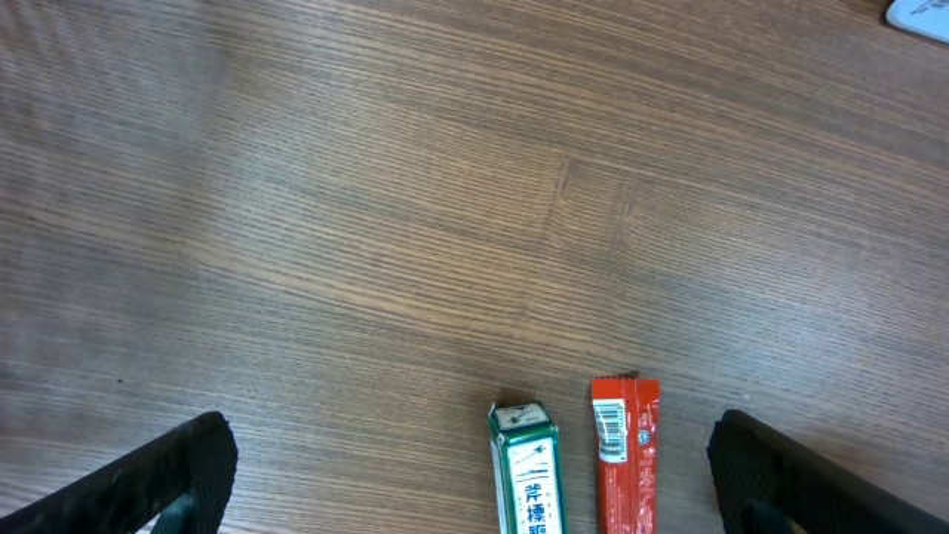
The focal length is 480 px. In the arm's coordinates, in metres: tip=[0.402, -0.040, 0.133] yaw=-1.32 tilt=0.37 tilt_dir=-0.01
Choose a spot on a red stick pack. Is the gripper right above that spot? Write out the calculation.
Red stick pack: pixel (625, 395)
Going straight down, the gripper lands at: (444, 308)
Offset right in the picture ≈ 0.093 m
Offset up in the picture ≈ -0.045 m
Picture right, in the arm's axes = (cos(yaw), sin(yaw)) = (cos(-1.32), sin(-1.32)) = (0.248, -0.969)
Picture up, in the arm's axes = (-sin(yaw), cos(yaw)) = (0.969, 0.248)
Move = offset right · picture right + offset up · picture up = 0.093 · (0.248, -0.969) + (-0.045) · (0.969, 0.248) = (-0.021, -0.101) m
New position = tip + move = (0.402, -0.040) + (-0.021, -0.101) = (0.381, -0.141) m
Distance to move = √((-0.021)² + (-0.101)²) = 0.103 m
Lined up (within 0.02 m)? 0.103 ≥ 0.02, so no
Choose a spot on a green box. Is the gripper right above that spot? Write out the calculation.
Green box: pixel (525, 435)
Going straight down, the gripper lands at: (444, 308)
Offset right in the picture ≈ 0.037 m
Offset up in the picture ≈ -0.055 m
Picture right, in the arm's axes = (cos(yaw), sin(yaw)) = (cos(-1.32), sin(-1.32)) = (0.248, -0.969)
Picture up, in the arm's axes = (-sin(yaw), cos(yaw)) = (0.969, 0.248)
Move = offset right · picture right + offset up · picture up = 0.037 · (0.248, -0.969) + (-0.055) · (0.969, 0.248) = (-0.044, -0.049) m
New position = tip + move = (0.402, -0.040) + (-0.044, -0.049) = (0.358, -0.089) m
Distance to move = √((-0.044)² + (-0.049)²) = 0.066 m
Lined up (within 0.02 m)? 0.066 ≥ 0.02, so no
